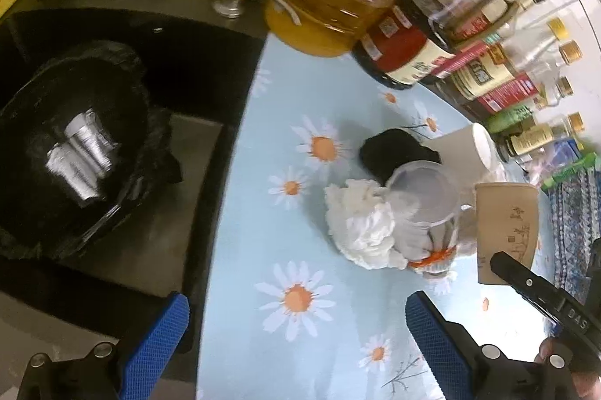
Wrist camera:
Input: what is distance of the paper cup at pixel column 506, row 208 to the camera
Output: In camera coordinates, the paper cup at pixel column 506, row 208 has a depth of 0.180 metres.
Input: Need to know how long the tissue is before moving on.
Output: The maximum extent of the tissue is roughly 0.079 metres.
